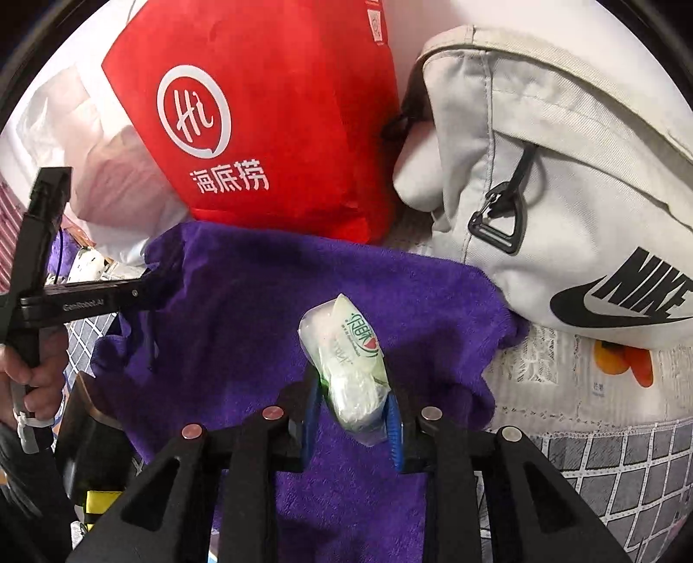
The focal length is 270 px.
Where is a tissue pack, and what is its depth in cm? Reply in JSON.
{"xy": [347, 355], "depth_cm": 9.7}
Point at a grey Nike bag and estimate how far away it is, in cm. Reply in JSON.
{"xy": [563, 182], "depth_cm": 9.2}
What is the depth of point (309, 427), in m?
0.07
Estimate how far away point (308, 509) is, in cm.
12.1
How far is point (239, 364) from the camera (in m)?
0.19
